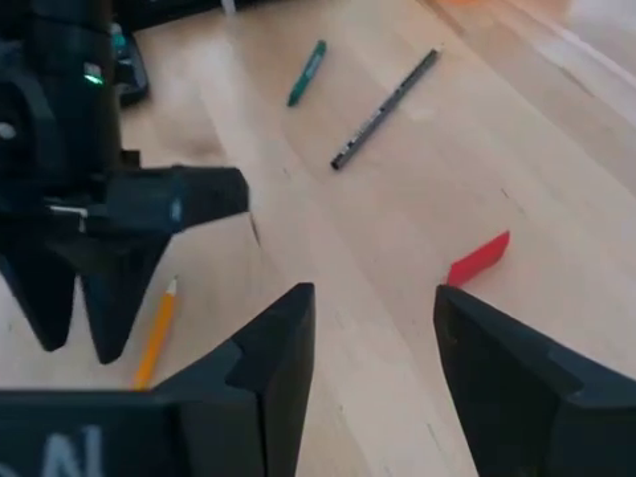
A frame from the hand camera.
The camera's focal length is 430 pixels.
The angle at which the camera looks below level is 57 deg.
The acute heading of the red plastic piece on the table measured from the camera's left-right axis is 32 deg.
